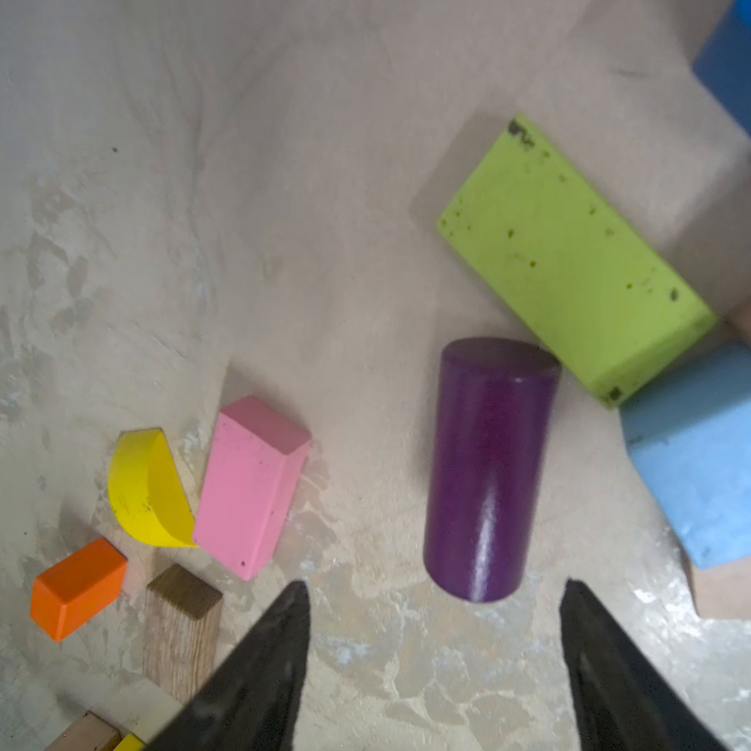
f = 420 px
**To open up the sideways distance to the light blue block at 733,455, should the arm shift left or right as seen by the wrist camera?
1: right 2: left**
2: left

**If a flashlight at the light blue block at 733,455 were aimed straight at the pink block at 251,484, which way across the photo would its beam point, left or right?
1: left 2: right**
1: left

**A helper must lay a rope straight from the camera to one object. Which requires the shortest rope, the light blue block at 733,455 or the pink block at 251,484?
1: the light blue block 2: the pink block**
1: the light blue block

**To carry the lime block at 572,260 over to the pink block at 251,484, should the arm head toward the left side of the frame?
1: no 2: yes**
2: yes

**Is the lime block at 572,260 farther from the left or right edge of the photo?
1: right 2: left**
2: left

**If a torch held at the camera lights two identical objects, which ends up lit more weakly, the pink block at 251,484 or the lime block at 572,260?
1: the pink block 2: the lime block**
1: the pink block

